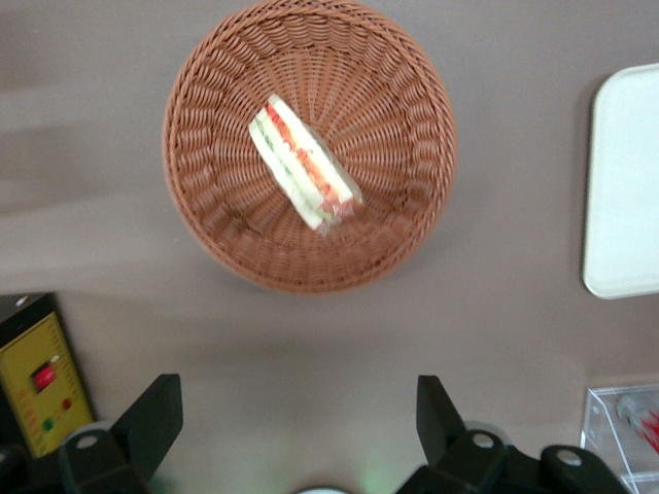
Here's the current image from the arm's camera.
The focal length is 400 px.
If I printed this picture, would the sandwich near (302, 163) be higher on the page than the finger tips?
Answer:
yes
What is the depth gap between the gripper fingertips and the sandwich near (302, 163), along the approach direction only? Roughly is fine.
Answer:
approximately 22 centimeters
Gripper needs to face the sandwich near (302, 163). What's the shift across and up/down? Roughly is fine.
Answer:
1 centimeter left, 10 centimeters up
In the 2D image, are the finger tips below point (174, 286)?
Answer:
yes
